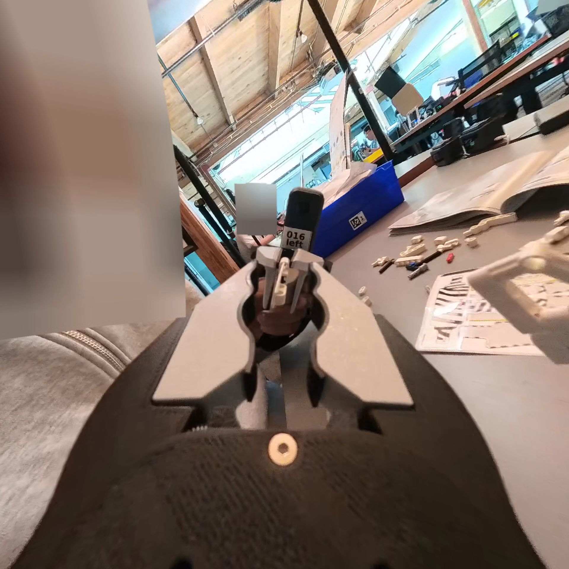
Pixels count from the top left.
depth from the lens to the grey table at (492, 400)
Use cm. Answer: 13.3 centimeters
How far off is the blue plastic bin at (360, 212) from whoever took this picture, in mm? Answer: 586 millimeters
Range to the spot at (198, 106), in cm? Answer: 452.9 centimeters
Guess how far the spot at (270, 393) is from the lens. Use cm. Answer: 26.8 centimeters
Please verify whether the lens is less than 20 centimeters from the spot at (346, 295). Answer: Yep
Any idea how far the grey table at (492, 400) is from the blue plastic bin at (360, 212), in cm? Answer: 51.8 centimeters
